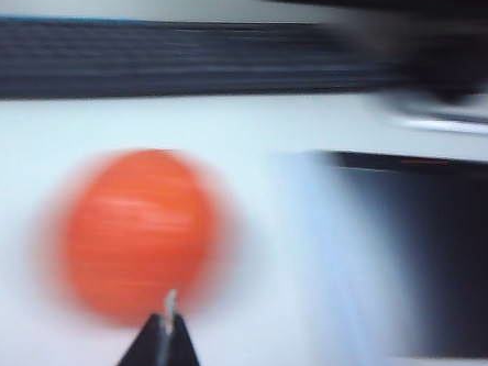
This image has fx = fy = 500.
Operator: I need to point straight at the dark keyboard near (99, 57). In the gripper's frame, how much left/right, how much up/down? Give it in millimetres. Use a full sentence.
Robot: Aligning the claw with the dark keyboard near (99, 57) in gripper coordinates takes 88 millimetres to the left and 62 millimetres down.
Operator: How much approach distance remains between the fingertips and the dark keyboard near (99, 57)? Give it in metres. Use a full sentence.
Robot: Moving straight along its axis, the tool tip reaches the level of the dark keyboard near (99, 57) after 0.31 metres.
